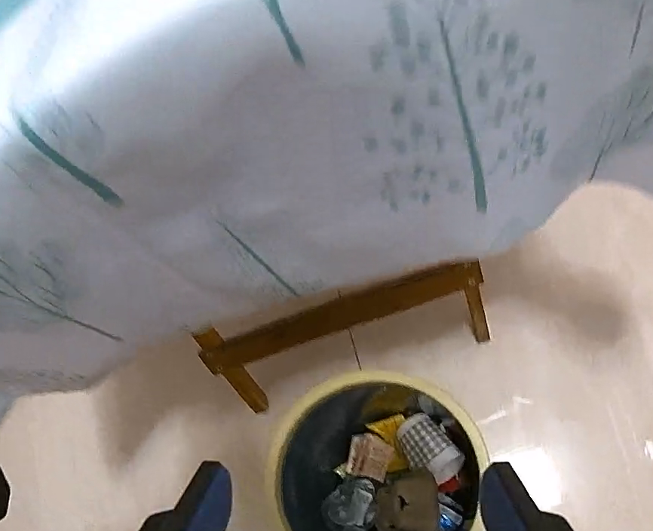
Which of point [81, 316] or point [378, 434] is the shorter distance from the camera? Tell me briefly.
It's point [81, 316].

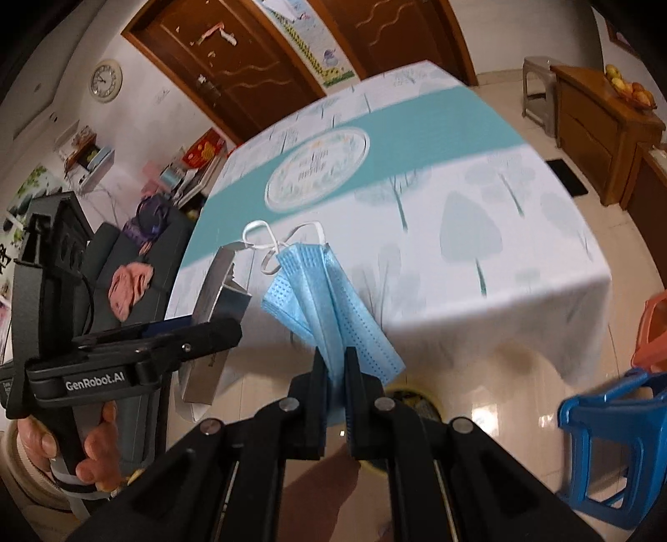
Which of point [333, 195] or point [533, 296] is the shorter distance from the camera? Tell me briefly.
It's point [533, 296].

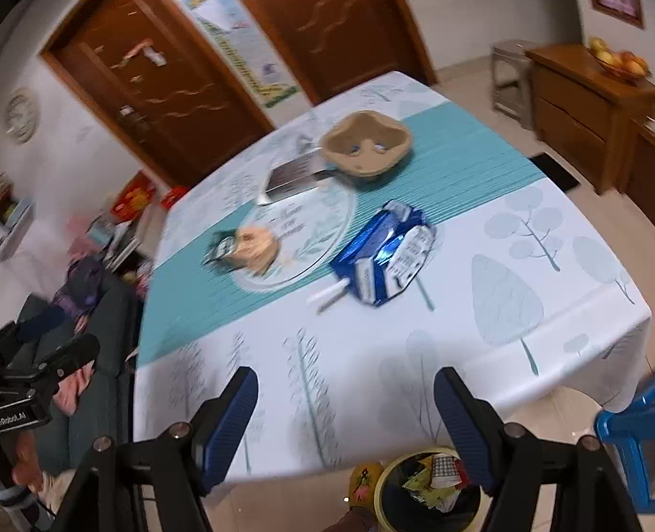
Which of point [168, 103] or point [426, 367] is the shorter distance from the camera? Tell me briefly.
It's point [426, 367].

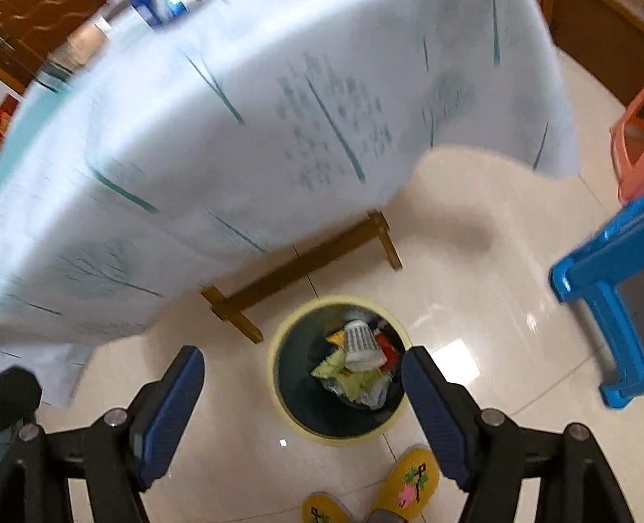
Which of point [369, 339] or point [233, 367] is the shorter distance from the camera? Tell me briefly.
It's point [369, 339].

